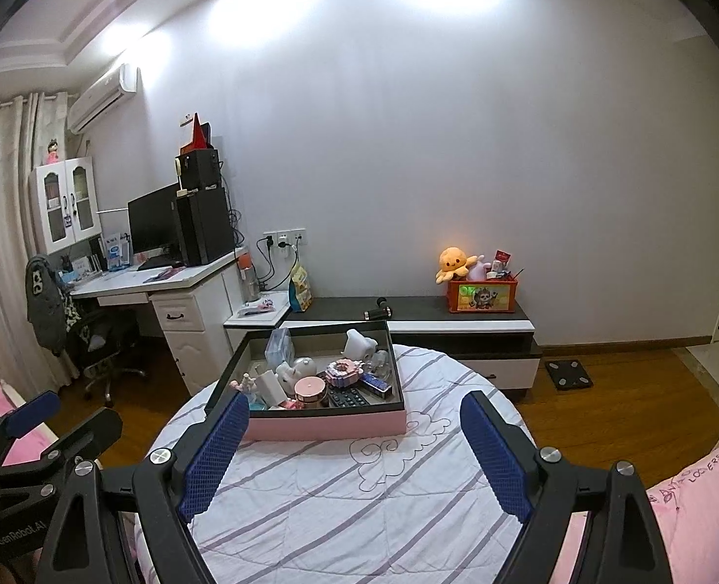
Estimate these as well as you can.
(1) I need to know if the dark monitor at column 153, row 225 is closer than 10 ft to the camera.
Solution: Yes
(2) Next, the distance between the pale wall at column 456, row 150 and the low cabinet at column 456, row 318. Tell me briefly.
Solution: About 2.7 ft apart.
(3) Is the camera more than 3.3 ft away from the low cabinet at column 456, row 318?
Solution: Yes
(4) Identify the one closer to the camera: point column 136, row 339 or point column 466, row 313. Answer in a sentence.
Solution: Point column 466, row 313 is closer to the camera.
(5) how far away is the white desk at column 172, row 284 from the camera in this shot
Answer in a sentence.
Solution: I'd say 3.8 ft.
